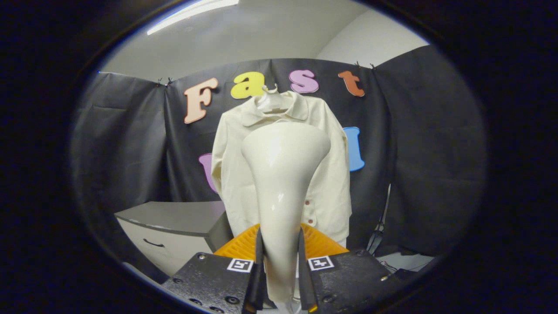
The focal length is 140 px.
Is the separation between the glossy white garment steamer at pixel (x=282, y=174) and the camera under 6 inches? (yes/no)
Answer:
Yes
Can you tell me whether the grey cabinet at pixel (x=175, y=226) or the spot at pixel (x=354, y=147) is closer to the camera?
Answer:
The grey cabinet at pixel (x=175, y=226)
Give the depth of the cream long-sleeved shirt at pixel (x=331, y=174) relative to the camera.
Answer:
16.5 inches
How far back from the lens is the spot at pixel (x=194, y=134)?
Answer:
28.0 inches
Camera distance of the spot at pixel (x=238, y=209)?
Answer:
15.2 inches
